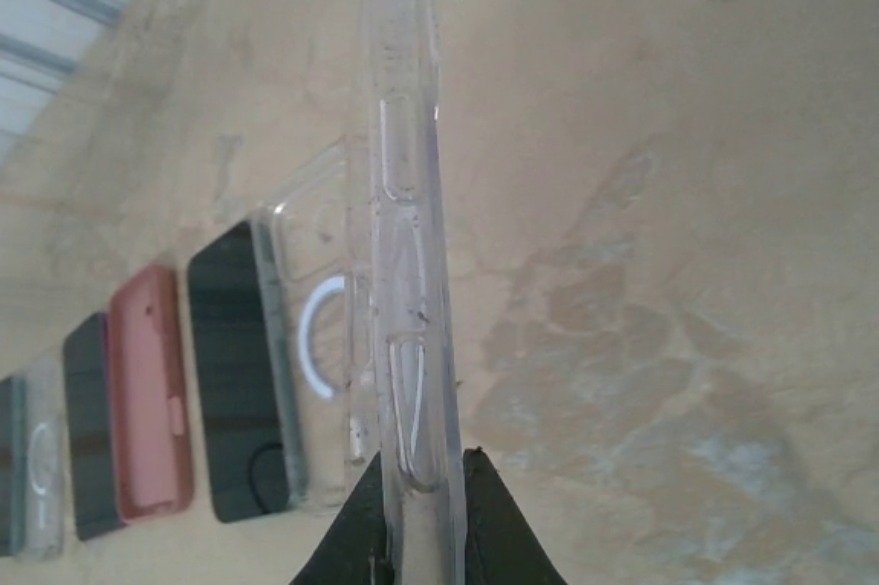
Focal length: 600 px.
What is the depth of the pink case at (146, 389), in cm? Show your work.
Physical size ≈ 14.9 cm
Opposite edges: (138, 273), (156, 515)
Apparent size = √((156 - 138)² + (515 - 273)²) = 243 px
Distance = focal length · physical size / apparent size = 600 · 14.9 / 243 = 36.8 cm
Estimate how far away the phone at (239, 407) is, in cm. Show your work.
Physical size ≈ 14.5 cm
Opposite edges: (219, 238), (253, 516)
Apparent size = √((253 - 219)² + (516 - 238)²) = 280 px
Distance = focal length · physical size / apparent size = 600 · 14.5 / 280 = 31.1 cm
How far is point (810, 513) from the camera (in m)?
0.152
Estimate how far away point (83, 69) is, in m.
0.519
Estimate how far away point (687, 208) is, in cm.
18.0
